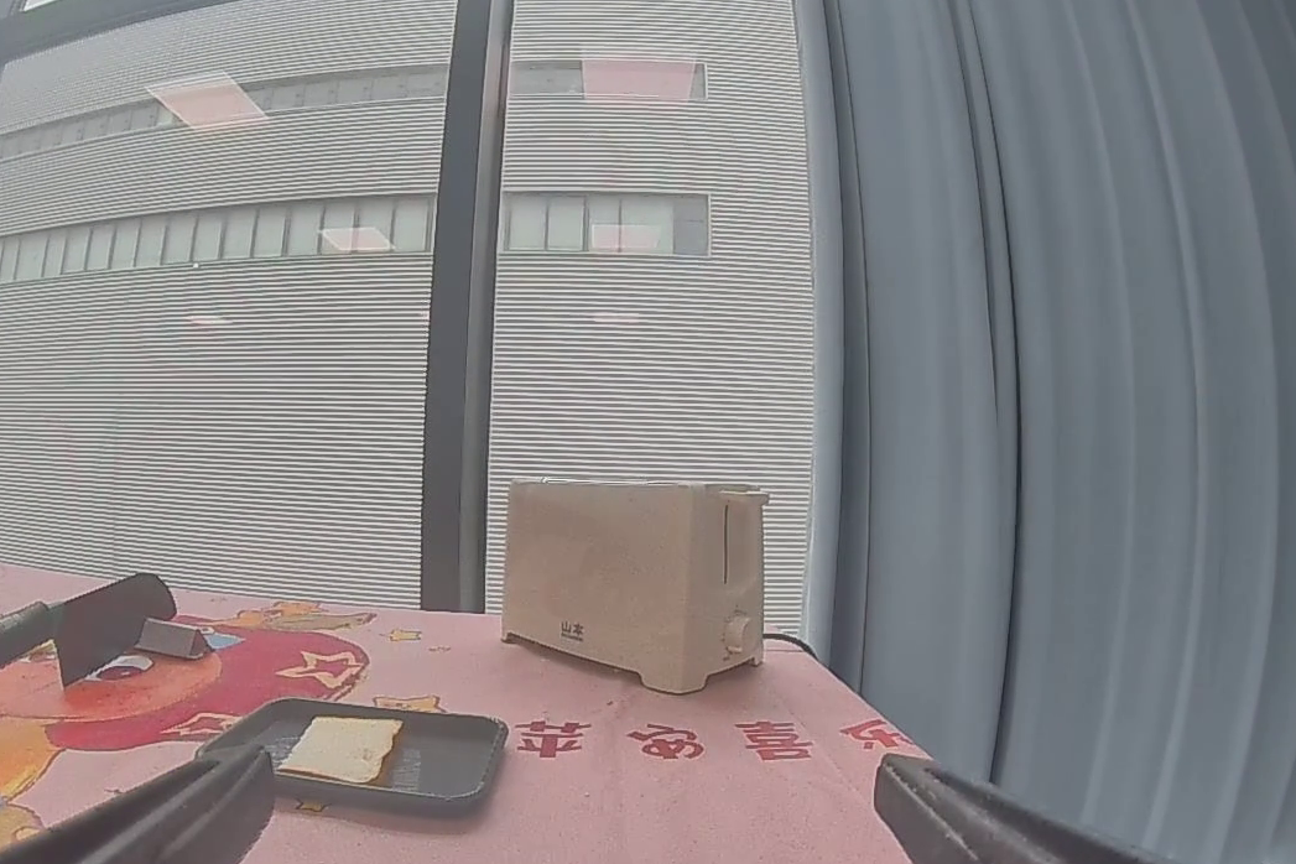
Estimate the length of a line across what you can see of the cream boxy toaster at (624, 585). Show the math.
True size ≈ 23.7 cm
Opposite edges: (504, 582), (762, 590)
Apparent size = √((762 - 504)² + (590 - 582)²) = 258 px
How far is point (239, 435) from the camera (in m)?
1.17
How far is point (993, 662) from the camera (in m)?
0.76
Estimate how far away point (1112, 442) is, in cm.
83.6
